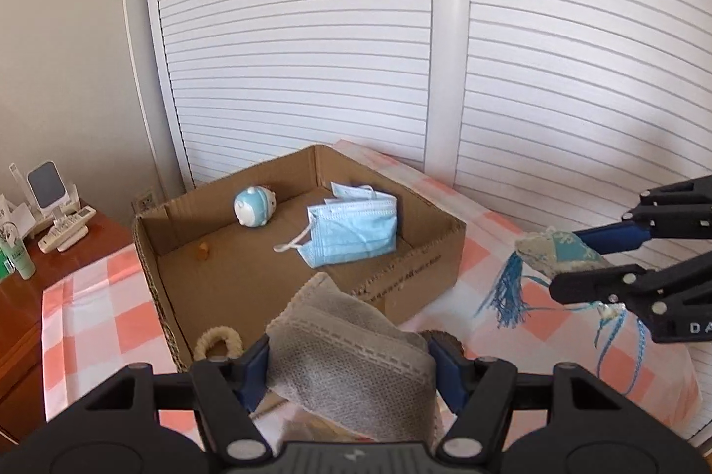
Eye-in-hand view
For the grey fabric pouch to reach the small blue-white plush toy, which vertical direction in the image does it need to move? Up.
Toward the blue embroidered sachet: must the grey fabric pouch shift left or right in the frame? Right.
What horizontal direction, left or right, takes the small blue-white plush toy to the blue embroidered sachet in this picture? Right.
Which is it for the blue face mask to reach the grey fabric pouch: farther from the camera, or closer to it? Closer.
